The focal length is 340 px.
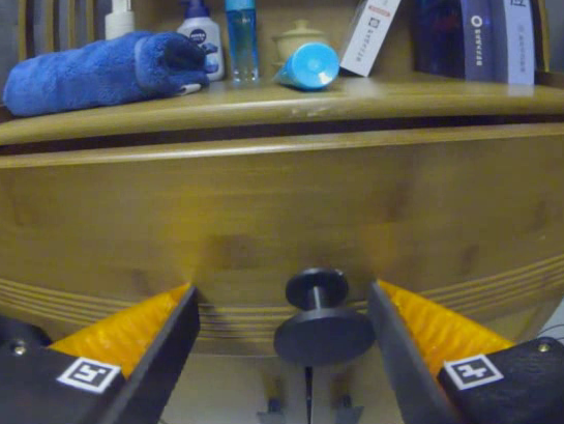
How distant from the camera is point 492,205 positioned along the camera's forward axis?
14.0 centimetres

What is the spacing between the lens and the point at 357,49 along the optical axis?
312 mm

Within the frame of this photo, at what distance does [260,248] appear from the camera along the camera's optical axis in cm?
14.6

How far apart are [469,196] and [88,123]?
0.208m

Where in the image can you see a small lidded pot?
(300, 36)

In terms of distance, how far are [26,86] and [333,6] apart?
17.29 inches

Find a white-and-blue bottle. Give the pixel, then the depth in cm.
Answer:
(202, 34), 38.3 cm

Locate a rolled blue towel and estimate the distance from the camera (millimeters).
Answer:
(99,72), 203 millimeters

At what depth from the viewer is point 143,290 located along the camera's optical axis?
0.517 ft

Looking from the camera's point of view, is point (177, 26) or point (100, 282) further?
point (177, 26)

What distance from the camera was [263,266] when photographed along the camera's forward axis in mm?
150

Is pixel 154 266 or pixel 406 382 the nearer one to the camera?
pixel 406 382

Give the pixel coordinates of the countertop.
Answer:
(280, 106)

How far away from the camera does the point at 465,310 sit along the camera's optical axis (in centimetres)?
16.9

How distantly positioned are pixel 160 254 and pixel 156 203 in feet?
0.095

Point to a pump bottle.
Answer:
[120,8]

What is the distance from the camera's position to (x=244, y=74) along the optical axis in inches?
16.07

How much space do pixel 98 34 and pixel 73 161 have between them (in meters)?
0.369

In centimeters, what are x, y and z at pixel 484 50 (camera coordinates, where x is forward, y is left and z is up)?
(25.8, -20.6, 17.7)

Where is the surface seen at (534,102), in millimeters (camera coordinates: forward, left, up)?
(161, -162, 73)

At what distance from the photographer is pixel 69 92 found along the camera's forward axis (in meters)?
0.210

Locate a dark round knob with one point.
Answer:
(323,319)

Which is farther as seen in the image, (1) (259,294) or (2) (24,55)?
(2) (24,55)
